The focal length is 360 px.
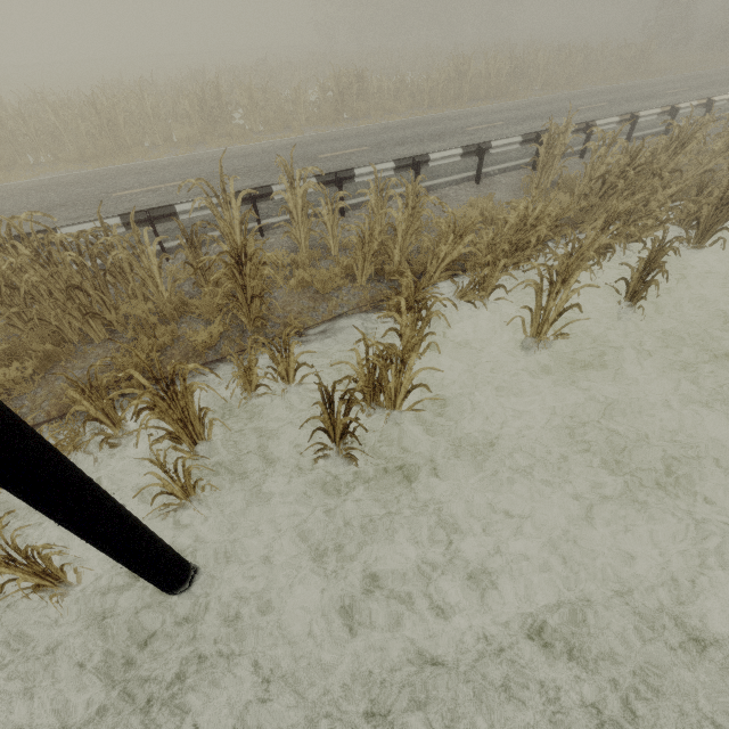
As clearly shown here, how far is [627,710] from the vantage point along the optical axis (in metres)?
2.98

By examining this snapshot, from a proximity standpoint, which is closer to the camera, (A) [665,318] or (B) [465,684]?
(B) [465,684]

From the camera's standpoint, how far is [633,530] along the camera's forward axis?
4039 millimetres

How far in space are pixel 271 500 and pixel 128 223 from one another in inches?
236

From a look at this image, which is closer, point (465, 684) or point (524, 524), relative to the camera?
point (465, 684)

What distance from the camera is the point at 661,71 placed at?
941 inches

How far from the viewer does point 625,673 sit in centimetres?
315

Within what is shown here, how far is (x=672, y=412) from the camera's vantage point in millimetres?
5176

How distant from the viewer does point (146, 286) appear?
5891 mm

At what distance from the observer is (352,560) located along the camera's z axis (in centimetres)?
383

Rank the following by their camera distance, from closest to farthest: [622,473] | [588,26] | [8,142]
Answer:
[622,473] → [8,142] → [588,26]

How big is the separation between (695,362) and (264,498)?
6883 millimetres

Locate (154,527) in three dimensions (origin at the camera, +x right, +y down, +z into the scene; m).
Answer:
(-2.36, 1.84, 4.10)

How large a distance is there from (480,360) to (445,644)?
399cm

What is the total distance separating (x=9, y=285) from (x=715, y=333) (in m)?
10.8

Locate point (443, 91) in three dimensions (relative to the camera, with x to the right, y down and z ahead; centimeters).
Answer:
(421, -1450, 1938)

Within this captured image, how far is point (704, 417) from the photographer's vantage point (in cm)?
510

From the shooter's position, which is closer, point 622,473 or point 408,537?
point 408,537

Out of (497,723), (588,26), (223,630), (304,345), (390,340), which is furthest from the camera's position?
(588,26)

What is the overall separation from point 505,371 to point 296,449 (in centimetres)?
348

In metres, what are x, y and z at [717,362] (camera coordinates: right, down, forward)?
(5.66, -0.03, 5.85)

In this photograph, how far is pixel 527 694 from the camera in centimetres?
306
